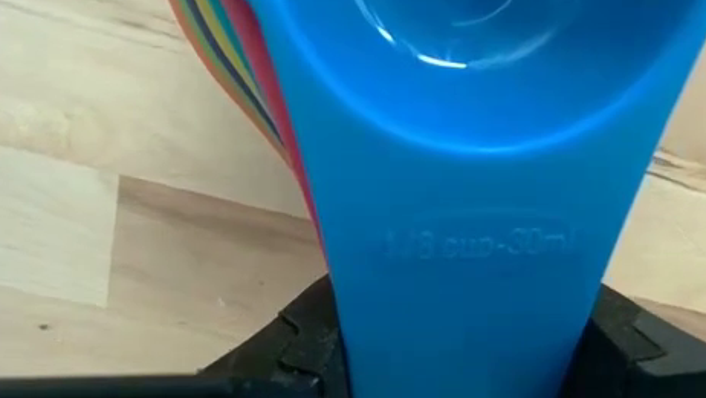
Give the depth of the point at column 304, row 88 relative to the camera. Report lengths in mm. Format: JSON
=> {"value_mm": 59}
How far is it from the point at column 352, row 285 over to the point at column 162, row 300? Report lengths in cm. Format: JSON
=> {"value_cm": 10.3}
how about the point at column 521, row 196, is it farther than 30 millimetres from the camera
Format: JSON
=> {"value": true}
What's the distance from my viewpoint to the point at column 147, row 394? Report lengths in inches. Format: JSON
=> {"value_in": 1.4}
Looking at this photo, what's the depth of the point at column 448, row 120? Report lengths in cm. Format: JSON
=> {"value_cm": 6.2}
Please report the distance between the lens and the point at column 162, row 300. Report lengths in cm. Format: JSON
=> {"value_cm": 15.5}
